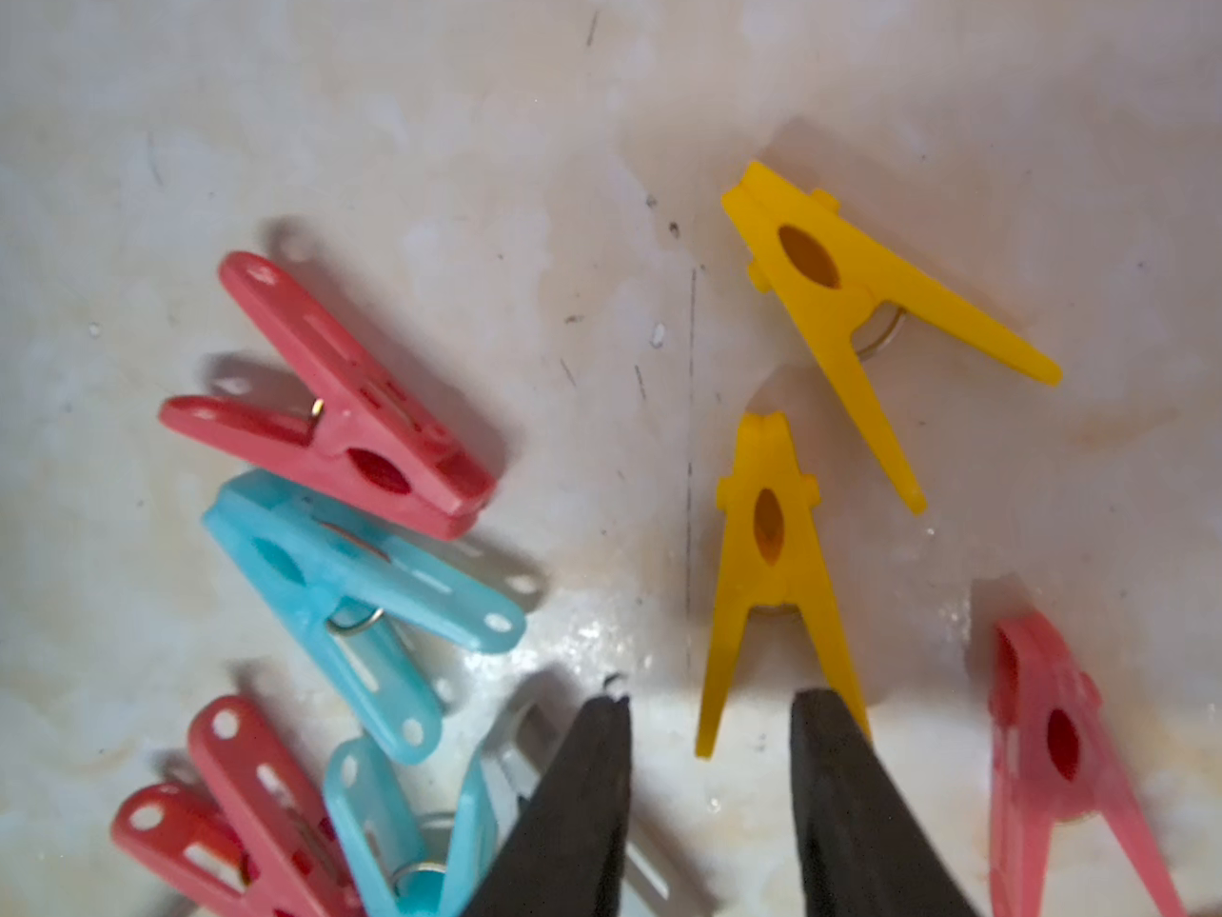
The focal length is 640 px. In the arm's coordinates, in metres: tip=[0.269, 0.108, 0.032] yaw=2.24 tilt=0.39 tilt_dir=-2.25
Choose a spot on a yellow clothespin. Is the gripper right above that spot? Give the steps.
Yellow clothespin: at (767, 572)
Spot straight below the gripper: (736, 682)
Offset right in the picture ≈ 0.005 m
Offset up in the picture ≈ 0.020 m
Picture right, in the arm's axes = (cos(yaw), sin(yaw)) = (cos(2.24), sin(2.24)) = (-0.620, 0.784)
Picture up, in the arm's axes = (-sin(yaw), cos(yaw)) = (-0.784, -0.620)
Move = offset right * picture right + offset up * picture up = 0.005 * (-0.620, 0.784) + 0.020 * (-0.784, -0.620) = (-0.019, -0.008) m
Target = tip + move = (0.269, 0.108) + (-0.019, -0.008) = (0.250, 0.100) m
Distance to move = sqrt((-0.019)^2 + (-0.008)^2) = 0.021 m
Lined up (within 0.02 m)? 0.021 >= 0.02, so no
